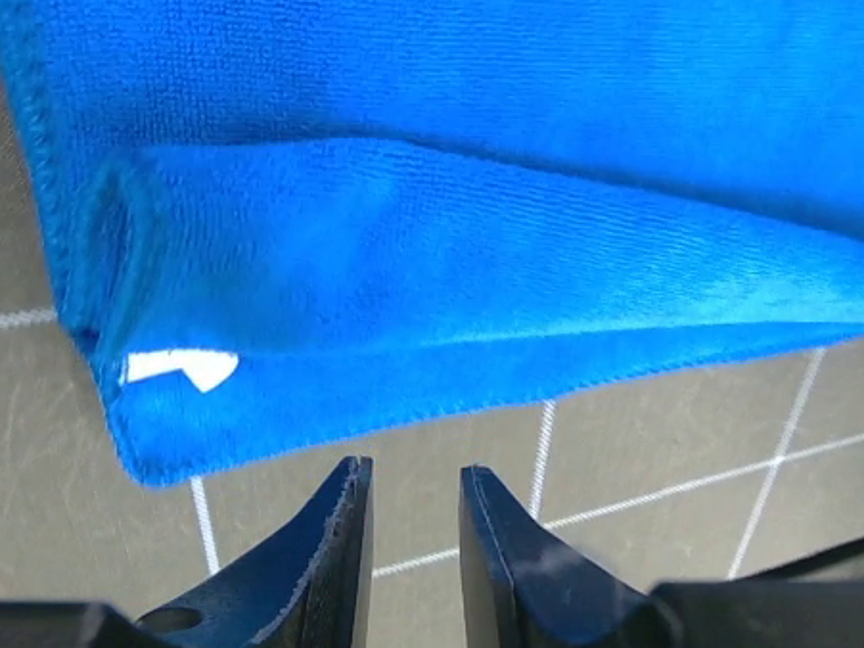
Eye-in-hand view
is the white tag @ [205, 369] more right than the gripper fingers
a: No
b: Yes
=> a
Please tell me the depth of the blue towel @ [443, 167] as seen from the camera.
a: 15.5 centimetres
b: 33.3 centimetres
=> a
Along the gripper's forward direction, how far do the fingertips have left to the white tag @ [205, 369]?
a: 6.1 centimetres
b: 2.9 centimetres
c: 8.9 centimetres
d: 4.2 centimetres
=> b
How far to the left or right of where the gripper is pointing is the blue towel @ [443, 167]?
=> right: 0.6 centimetres
